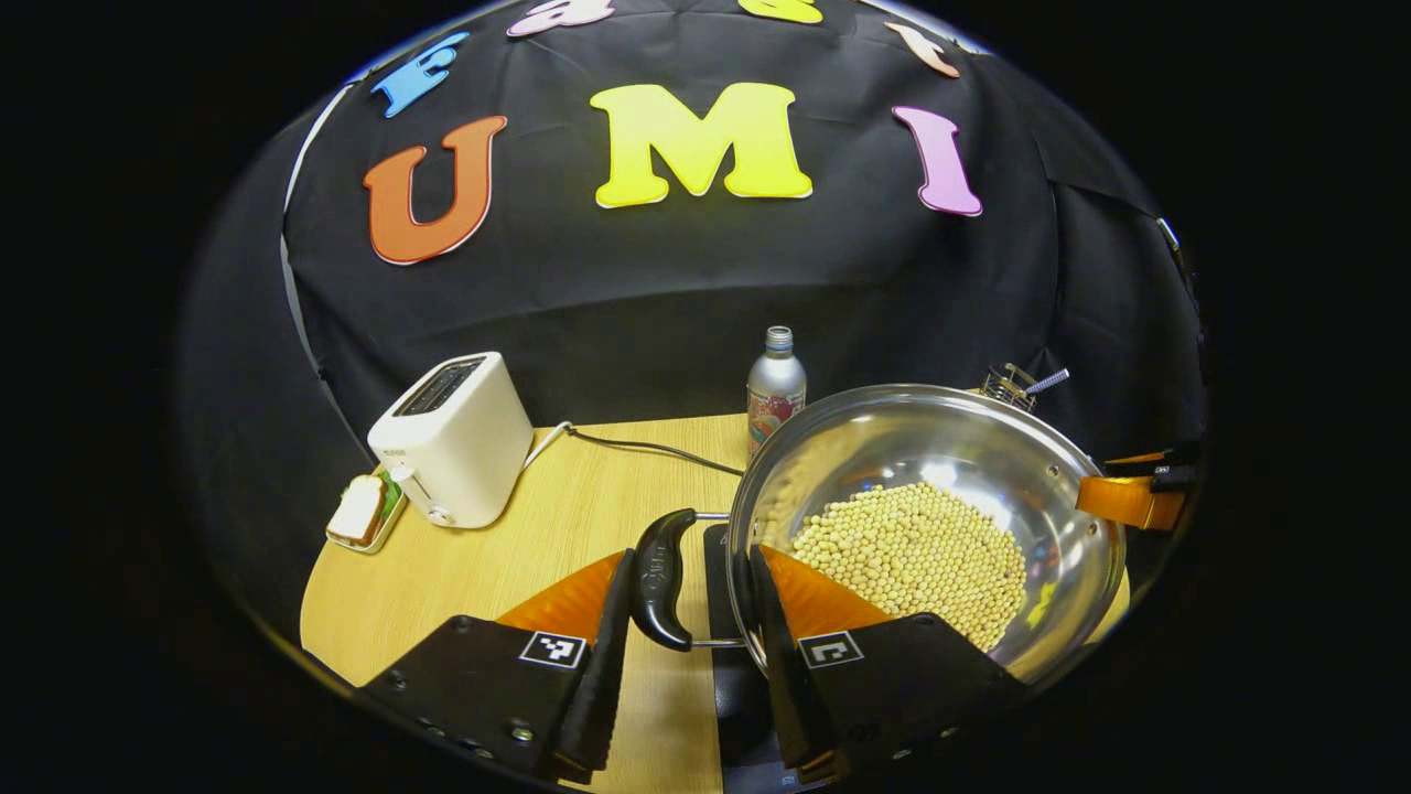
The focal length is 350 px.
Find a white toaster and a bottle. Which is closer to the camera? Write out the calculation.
White toaster: pixel (452, 436), depth ≈ 28.4 cm
Bottle: pixel (775, 392), depth ≈ 33.1 cm
Compare the depths: 28.4 < 33.1
Answer: white toaster
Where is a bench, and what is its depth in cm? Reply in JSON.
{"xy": [518, 551], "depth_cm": 30.6}
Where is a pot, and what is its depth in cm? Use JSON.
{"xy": [937, 518], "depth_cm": 20.0}
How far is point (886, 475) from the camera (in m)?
0.229
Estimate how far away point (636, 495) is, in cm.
38.1
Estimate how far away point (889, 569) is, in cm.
17.5
